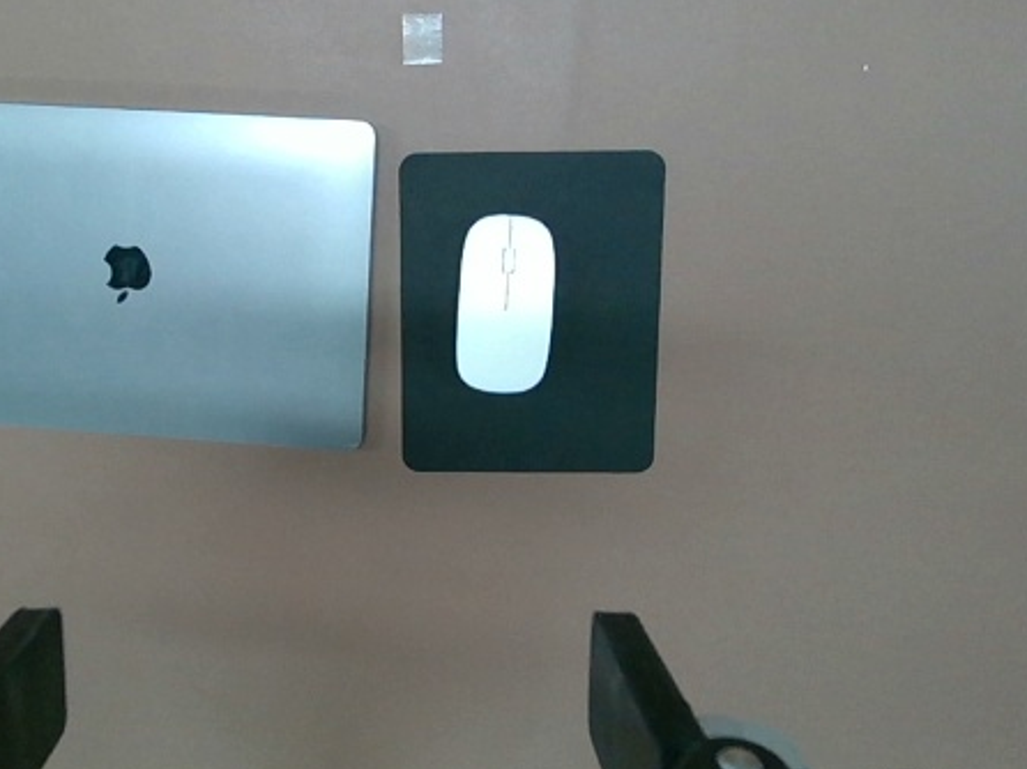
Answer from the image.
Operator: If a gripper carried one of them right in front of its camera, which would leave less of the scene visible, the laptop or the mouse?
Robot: the laptop
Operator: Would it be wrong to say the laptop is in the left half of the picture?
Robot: no
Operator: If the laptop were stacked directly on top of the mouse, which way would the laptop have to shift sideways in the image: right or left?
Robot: right
